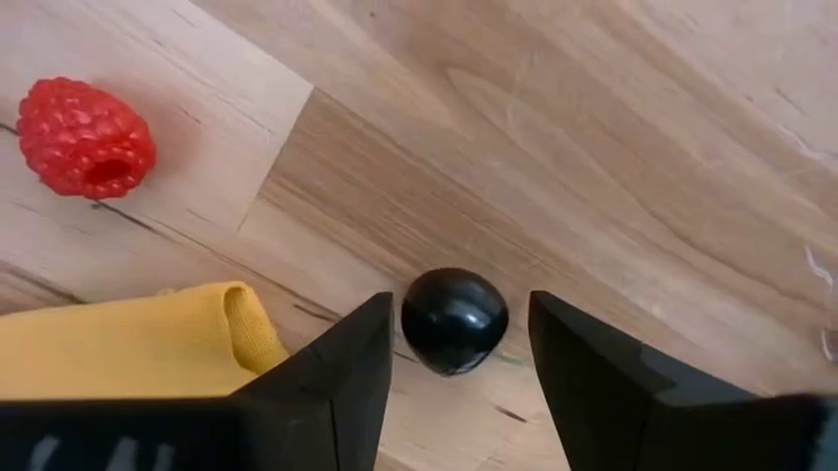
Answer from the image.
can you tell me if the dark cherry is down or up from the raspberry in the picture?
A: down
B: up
A
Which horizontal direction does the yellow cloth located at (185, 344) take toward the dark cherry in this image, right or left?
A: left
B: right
B
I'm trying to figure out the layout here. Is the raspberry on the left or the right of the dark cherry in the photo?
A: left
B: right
A
